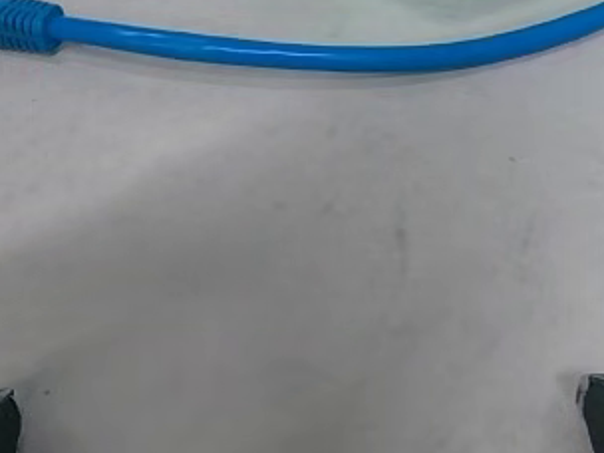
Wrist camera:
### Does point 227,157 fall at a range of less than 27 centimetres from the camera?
Yes.

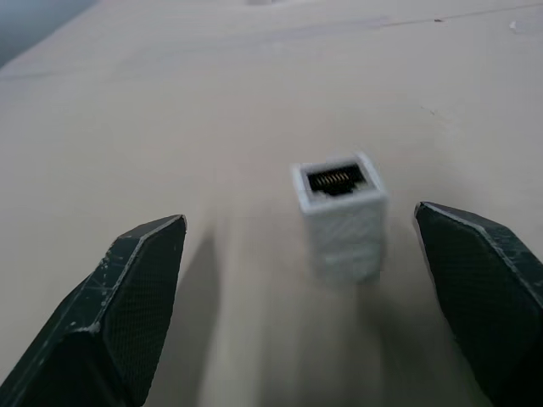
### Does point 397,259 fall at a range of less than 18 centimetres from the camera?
Yes.

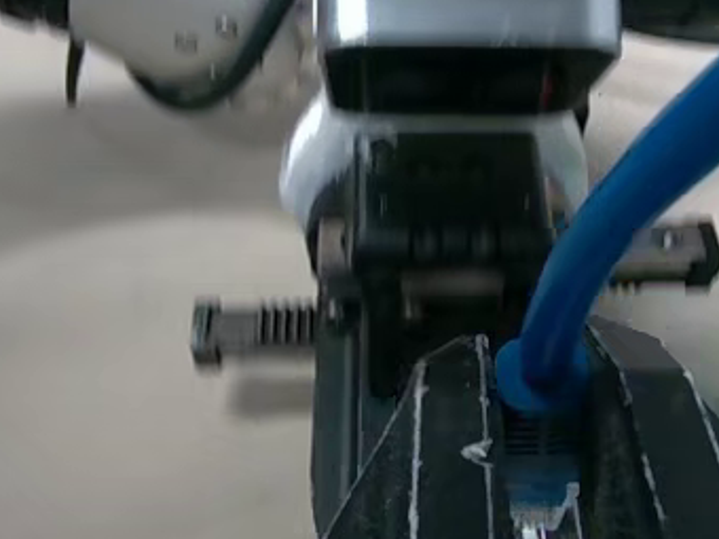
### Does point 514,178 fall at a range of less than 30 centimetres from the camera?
Yes.

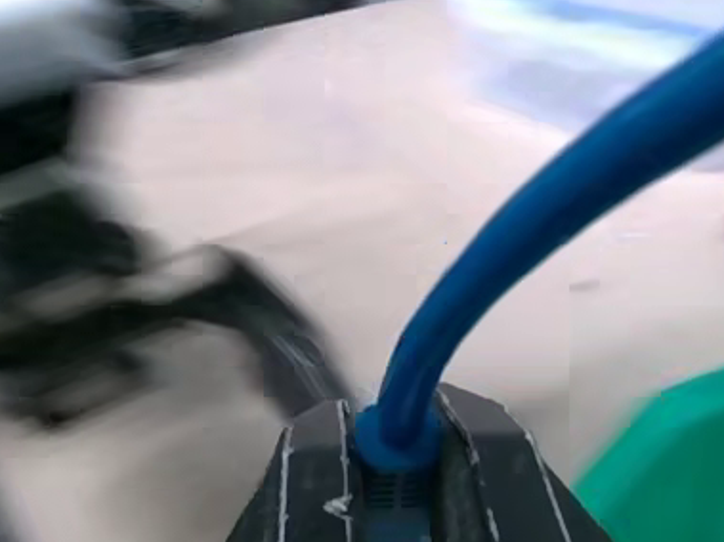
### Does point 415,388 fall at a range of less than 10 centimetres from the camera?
Yes.

